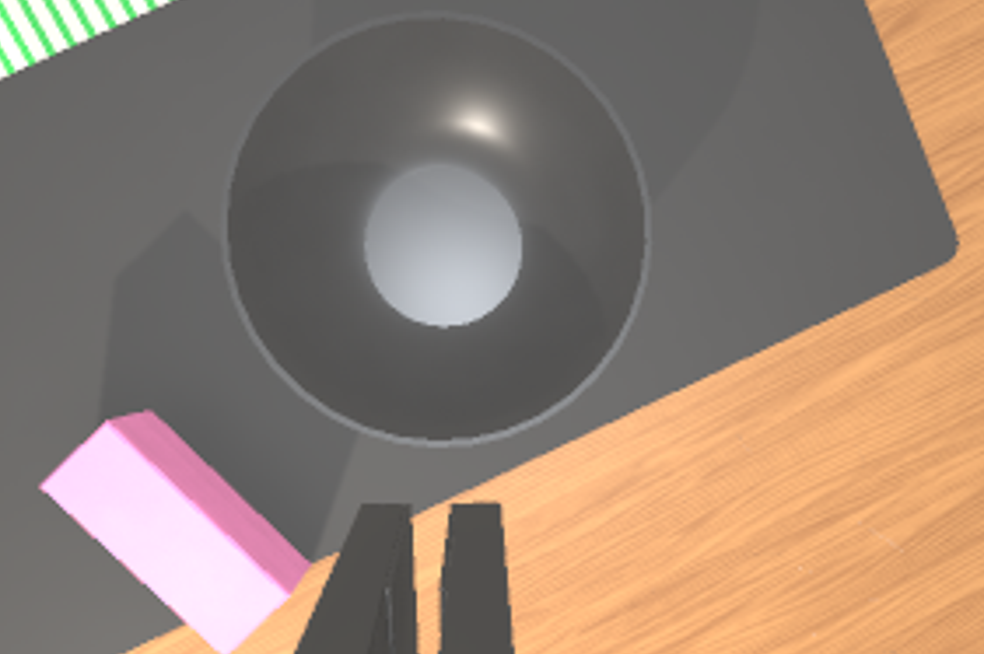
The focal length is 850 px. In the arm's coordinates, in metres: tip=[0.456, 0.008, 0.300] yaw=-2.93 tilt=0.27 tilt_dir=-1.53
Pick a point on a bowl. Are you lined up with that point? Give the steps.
Bowl: at (435, 229)
Going straight down, the gripper lands at: (459, 405)
Offset right in the picture ≈ -0.011 m
Offset up in the picture ≈ 0.084 m
Picture right, in the arm's axes = (cos(yaw), sin(yaw)) = (cos(-2.93), sin(-2.93)) = (-0.978, -0.210)
Picture up, in the arm's axes = (-sin(yaw), cos(yaw)) = (0.210, -0.978)
Move = offset right * picture right + offset up * picture up = -0.011 * (-0.978, -0.210) + 0.084 * (0.210, -0.978) = (0.028, -0.080) m
Target = tip + move = (0.456, 0.008) + (0.028, -0.080) = (0.484, -0.072) m
Length of the move = sqrt(0.028^2 + (-0.080)^2) = 0.085 m
Lined up (within 0.02 m)? 0.085 >= 0.02, so no
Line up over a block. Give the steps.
Block: at (180, 526)
Going straight down, the gripper lands at: (459, 405)
Offset right in the picture ≈ -0.121 m
Offset up in the picture ≈ -0.050 m
Picture right, in the arm's axes = (cos(yaw), sin(yaw)) = (cos(-2.93), sin(-2.93)) = (-0.978, -0.210)
Picture up, in the arm's axes = (-sin(yaw), cos(yaw)) = (0.210, -0.978)
Move = offset right * picture right + offset up * picture up = -0.121 * (-0.978, -0.210) + (-0.050) * (0.210, -0.978) = (0.108, 0.074) m
Target = tip + move = (0.456, 0.008) + (0.108, 0.074) = (0.564, 0.082) m
Length of the move = sqrt(0.108^2 + 0.074^2) = 0.131 m
Already lined up (within 0.02 m)? 0.131 >= 0.02, so no
